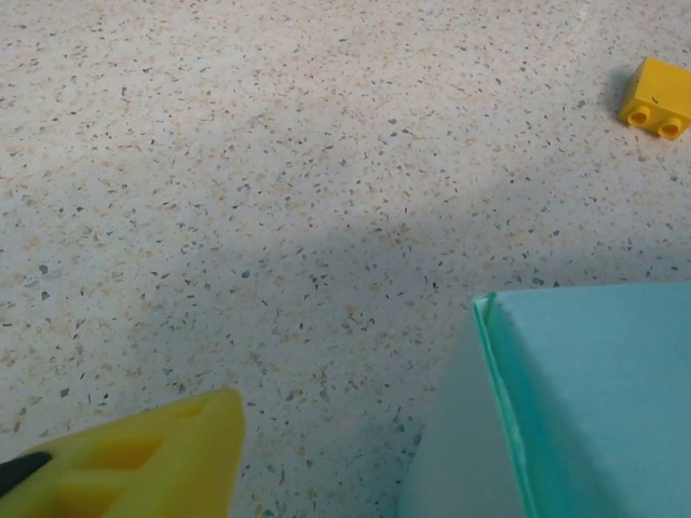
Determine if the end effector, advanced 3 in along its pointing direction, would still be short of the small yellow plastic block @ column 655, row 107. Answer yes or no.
yes

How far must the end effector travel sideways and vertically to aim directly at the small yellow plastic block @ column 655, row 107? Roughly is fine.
right 6 in and up 2 in

